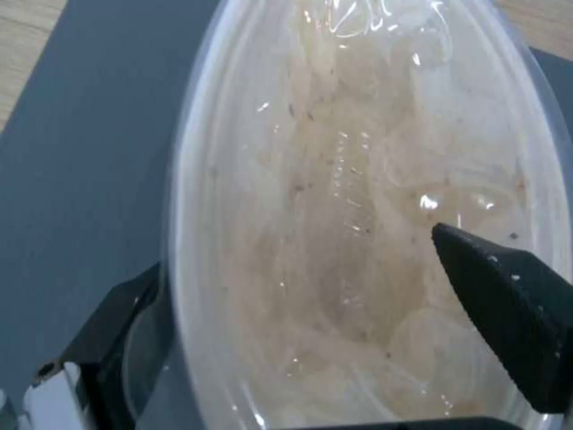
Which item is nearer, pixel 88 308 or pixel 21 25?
pixel 88 308

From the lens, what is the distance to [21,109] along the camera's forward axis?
16.8 cm

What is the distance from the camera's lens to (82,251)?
0.150 m

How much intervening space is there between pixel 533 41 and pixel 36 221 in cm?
40.8

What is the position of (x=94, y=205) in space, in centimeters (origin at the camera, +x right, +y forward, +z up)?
(-10.5, 15.8, 0.6)

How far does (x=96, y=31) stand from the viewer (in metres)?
0.193

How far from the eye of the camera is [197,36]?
0.207 metres

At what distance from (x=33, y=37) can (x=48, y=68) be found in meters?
0.023

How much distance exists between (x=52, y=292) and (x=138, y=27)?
5.52 inches

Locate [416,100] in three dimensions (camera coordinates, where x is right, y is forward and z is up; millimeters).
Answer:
(83, 187, 57)

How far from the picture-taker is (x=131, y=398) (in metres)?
0.079

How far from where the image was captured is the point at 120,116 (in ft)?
0.582

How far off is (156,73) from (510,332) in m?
0.209

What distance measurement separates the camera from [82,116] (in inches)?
6.79

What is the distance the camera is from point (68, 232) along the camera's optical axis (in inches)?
5.96

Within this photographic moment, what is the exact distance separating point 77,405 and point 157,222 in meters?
0.105

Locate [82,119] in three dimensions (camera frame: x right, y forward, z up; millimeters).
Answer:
(-121, 172, 44)

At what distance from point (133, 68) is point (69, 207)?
0.079 metres

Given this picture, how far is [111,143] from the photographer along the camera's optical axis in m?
0.171

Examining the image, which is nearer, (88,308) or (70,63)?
(88,308)
